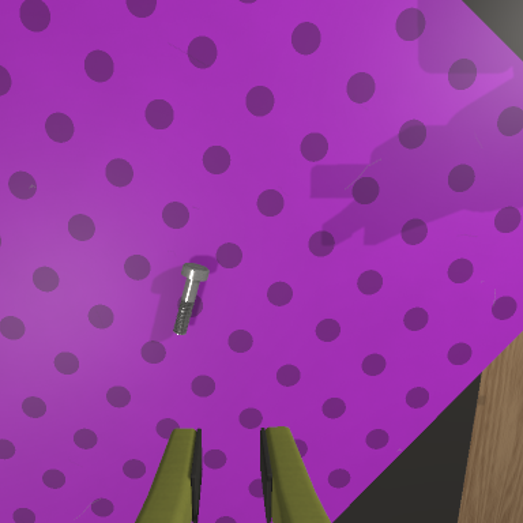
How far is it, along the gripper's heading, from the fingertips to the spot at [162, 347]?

0.122 m.

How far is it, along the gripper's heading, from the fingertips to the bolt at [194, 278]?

0.107 m.

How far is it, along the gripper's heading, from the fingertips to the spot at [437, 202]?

0.122 m.

